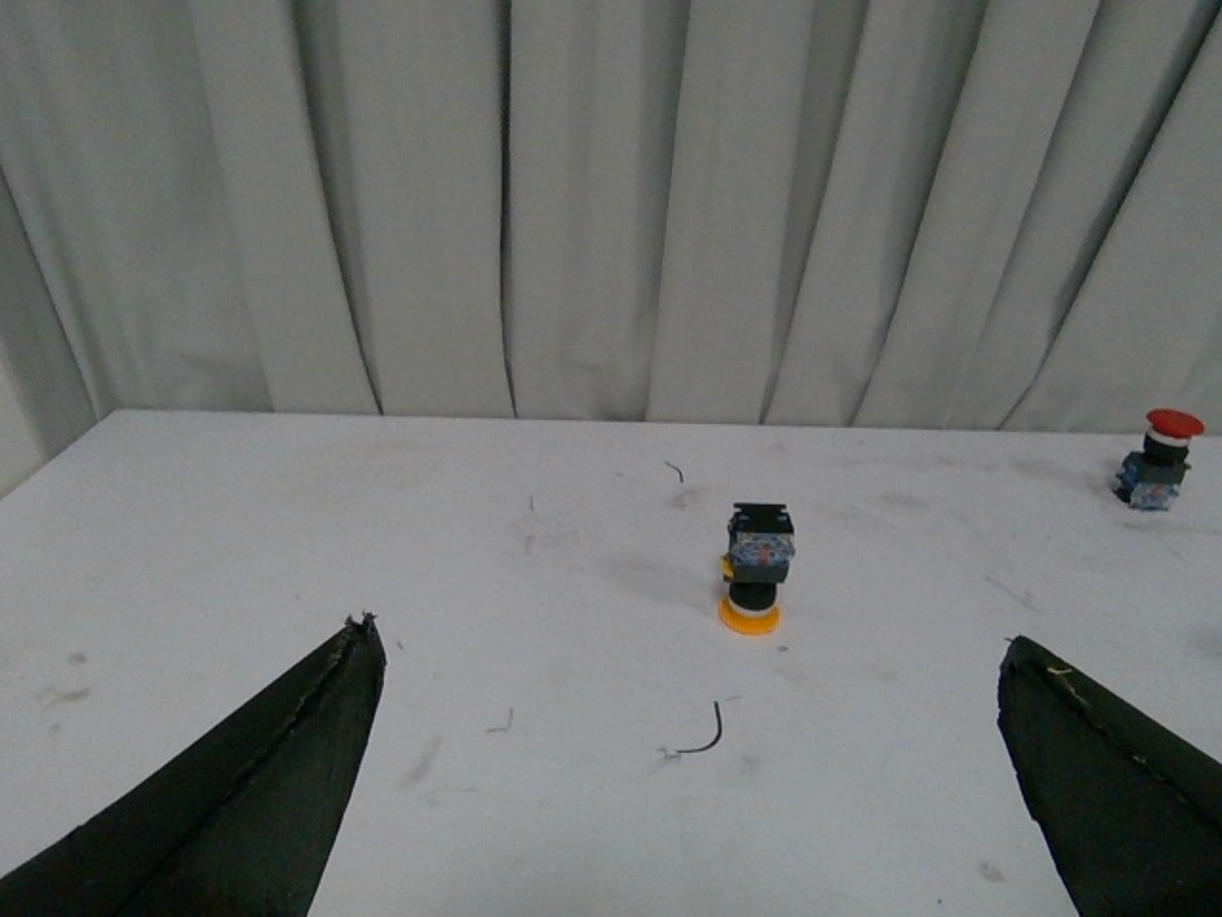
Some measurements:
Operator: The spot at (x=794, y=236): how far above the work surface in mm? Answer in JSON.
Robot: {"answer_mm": 181}
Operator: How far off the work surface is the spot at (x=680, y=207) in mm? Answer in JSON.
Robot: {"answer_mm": 203}
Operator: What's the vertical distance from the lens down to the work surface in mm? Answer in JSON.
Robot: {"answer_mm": 327}
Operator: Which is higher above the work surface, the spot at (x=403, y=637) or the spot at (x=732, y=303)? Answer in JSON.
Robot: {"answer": "spot at (x=732, y=303)"}
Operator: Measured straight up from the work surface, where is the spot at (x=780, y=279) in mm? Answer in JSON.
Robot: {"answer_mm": 145}
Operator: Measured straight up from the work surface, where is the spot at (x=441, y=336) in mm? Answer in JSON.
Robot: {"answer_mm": 86}
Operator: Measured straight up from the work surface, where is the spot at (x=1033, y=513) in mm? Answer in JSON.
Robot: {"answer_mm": 0}
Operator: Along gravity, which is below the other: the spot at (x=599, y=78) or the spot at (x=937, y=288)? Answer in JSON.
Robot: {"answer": "spot at (x=937, y=288)"}
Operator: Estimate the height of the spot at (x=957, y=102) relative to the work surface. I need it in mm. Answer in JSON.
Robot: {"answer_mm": 282}
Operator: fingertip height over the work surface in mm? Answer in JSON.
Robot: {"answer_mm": 256}
